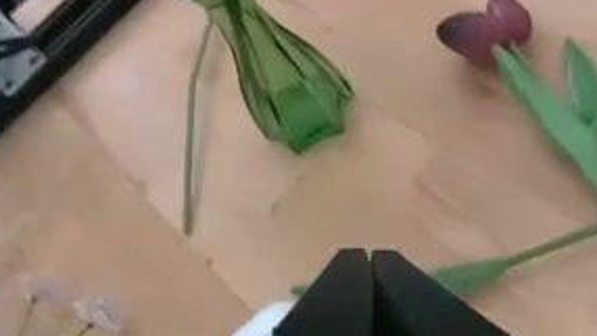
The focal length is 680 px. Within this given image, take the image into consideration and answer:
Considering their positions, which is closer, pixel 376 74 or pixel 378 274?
pixel 378 274

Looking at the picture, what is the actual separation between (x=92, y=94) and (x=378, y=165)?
300 mm

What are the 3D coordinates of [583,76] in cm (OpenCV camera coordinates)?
(15.2, -4.9, 35.6)

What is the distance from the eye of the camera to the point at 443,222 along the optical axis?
358mm

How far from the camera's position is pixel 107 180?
1.669 feet

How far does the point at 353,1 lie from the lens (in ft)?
1.630

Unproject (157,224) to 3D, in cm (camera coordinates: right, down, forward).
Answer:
(-9.5, 3.8, 45.7)

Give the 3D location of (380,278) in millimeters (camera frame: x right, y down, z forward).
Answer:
(11, 15, 91)

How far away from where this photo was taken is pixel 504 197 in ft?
1.148

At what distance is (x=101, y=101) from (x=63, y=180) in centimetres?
8.0

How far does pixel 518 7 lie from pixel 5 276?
402 mm

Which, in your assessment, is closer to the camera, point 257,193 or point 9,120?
point 257,193

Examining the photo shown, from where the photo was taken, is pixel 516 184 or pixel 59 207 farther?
pixel 59 207

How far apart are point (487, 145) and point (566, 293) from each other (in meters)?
0.097

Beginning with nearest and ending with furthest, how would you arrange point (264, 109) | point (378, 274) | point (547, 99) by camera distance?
1. point (378, 274)
2. point (547, 99)
3. point (264, 109)

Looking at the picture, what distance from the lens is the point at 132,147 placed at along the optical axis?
1.703ft

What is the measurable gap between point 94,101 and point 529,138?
1.218 feet

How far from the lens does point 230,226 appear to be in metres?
0.426

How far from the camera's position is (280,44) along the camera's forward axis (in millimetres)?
394

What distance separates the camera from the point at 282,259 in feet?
1.287

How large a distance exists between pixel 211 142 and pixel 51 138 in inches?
7.11

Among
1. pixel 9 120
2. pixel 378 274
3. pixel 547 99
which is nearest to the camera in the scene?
pixel 378 274

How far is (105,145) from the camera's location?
536 millimetres
